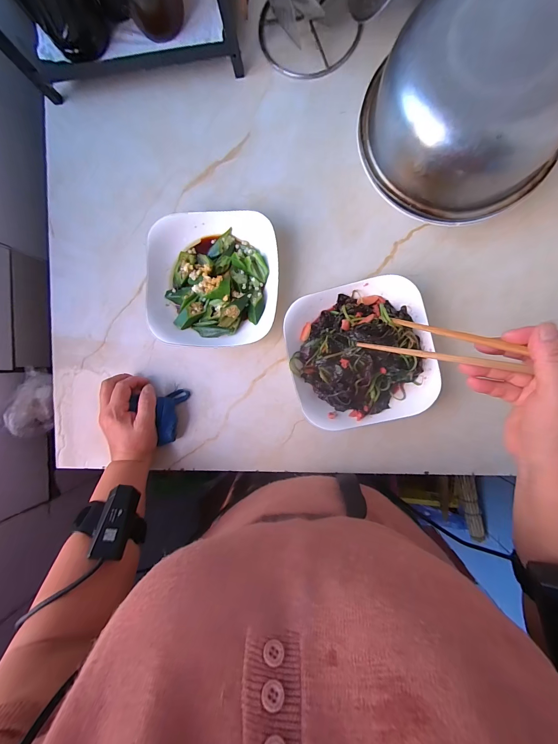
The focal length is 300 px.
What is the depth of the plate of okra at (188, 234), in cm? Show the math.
Endpoints: (212, 211), (212, 347)
Actual size: about 18.9 cm
Apparent size = 347 - 211 = 136 px
Depth = focal length * actual size / apparent size = 300 * 18.9 / 136 = 41.7 cm
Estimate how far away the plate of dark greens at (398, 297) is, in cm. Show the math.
Endpoints: (293, 376), (433, 340)
Actual size: about 18.9 cm
Apparent size = sqrt((433 - 293)^2 + (376 - 340)^2) = 145 px
Depth = focal length * actual size / apparent size = 300 * 18.9 / 145 = 39.1 cm
